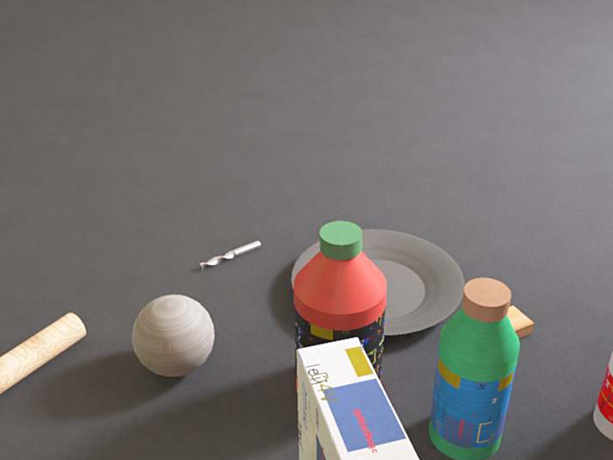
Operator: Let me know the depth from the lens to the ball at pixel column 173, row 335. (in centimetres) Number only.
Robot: 56.3
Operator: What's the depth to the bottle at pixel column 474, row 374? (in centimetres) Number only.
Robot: 48.1
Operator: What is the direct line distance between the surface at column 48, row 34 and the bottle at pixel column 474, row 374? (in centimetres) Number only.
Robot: 112.3
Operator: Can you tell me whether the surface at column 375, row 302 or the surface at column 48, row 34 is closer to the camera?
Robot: surface at column 375, row 302
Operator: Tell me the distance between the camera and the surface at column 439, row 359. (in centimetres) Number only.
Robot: 50.5
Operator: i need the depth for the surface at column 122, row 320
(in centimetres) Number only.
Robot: 66.2
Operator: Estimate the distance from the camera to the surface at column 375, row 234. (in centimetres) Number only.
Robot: 74.7
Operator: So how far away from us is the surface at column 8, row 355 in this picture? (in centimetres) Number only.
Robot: 59.0
